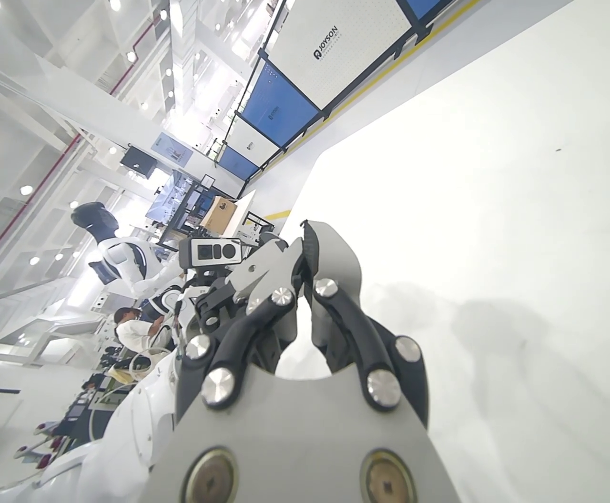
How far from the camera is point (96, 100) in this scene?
398.2 centimetres

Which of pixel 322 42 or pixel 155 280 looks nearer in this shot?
pixel 155 280

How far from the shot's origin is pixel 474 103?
0.988 ft

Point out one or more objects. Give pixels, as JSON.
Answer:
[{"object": "small dark zip tie", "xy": [306, 224]}]

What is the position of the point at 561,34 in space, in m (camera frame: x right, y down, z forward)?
(0.290, -0.237, 0.243)

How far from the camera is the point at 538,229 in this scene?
186 mm

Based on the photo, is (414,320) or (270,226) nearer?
(414,320)

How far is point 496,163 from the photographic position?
240 millimetres

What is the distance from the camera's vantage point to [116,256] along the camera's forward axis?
1.258 meters

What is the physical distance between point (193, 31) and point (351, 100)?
4.453 metres

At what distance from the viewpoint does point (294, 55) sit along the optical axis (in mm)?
2334

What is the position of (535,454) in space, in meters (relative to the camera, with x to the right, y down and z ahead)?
(0.143, 0.137, 0.134)

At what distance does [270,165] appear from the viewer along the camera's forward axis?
13.800 ft

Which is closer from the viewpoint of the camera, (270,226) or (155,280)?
(155,280)

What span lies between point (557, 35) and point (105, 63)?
6612mm

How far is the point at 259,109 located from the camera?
3.224 m

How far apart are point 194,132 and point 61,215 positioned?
3243 millimetres

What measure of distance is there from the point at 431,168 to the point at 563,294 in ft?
0.688
